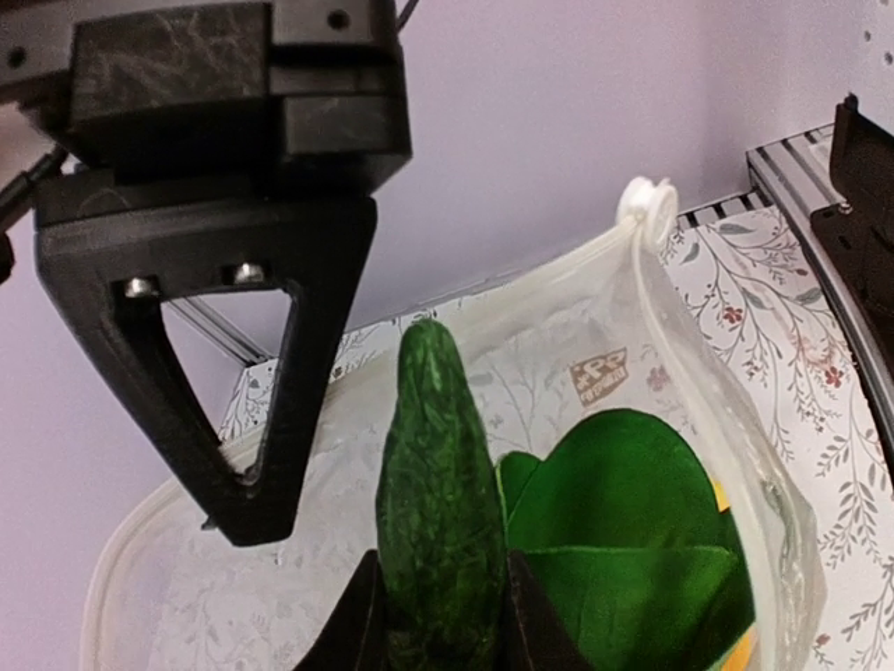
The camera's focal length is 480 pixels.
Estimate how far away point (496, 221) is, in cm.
49.6
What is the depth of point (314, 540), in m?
0.40
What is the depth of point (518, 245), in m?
0.51
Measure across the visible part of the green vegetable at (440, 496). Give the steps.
Actual size ≈ 2.1 cm
Edge pixels: (377, 500), (498, 493)
Apparent size = √((498 − 377)² + (500 − 493)²) = 121 px
